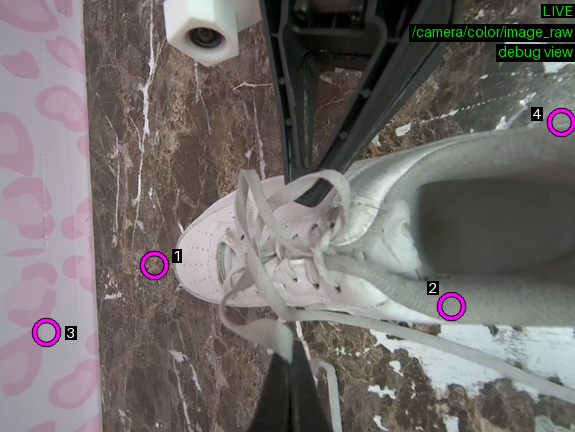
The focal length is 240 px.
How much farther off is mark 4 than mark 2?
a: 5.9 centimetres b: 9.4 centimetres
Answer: a
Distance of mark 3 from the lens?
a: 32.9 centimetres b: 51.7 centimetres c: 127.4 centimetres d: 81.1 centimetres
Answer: a
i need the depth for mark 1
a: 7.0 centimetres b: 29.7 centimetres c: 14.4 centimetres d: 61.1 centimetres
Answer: b
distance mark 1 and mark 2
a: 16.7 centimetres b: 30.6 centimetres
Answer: b
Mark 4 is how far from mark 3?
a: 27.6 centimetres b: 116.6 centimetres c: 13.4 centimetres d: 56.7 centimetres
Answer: d
